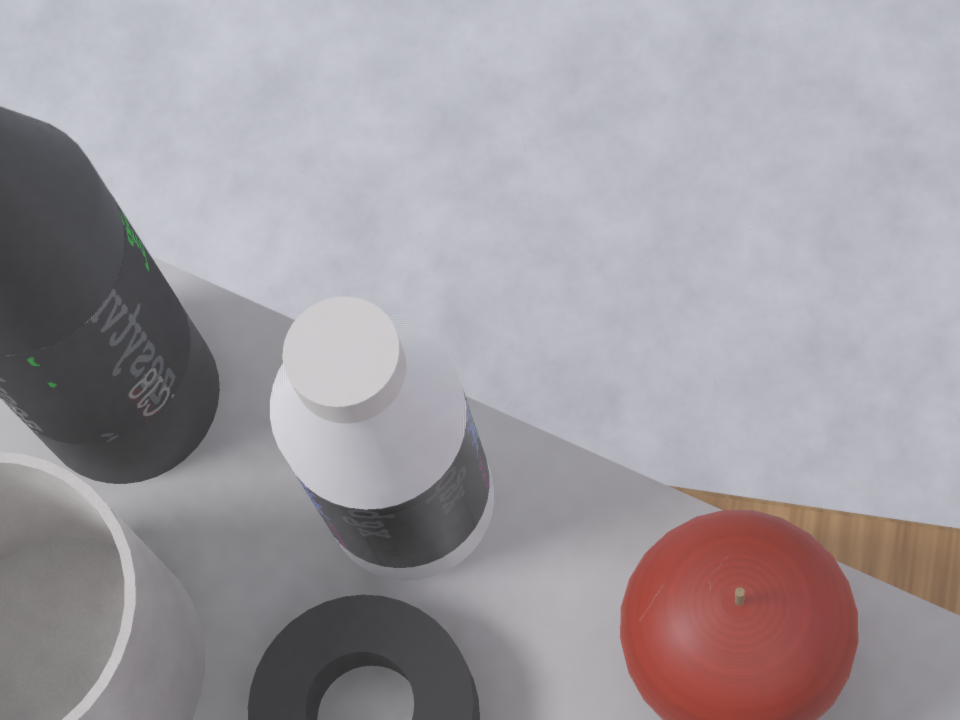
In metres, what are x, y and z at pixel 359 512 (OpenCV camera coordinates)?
(-0.033, 0.042, 0.566)

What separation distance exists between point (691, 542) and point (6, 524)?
209 millimetres

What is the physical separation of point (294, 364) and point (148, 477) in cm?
14.6

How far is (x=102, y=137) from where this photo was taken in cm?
168.0

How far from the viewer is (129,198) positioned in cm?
165.8

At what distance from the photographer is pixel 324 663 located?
60.7cm

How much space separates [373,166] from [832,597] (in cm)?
111.7

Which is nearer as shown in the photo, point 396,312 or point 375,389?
point 375,389

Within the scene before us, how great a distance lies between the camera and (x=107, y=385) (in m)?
0.583

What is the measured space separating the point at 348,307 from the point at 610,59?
1.160 metres

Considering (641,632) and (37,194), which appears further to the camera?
(641,632)

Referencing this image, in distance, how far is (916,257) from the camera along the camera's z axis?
1.568 metres

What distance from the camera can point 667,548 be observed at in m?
0.576

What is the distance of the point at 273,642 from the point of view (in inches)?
24.07

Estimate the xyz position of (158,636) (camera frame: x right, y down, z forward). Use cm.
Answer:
(-9.0, 7.8, 57.8)

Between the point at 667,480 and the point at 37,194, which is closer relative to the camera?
the point at 37,194

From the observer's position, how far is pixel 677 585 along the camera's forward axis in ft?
1.852
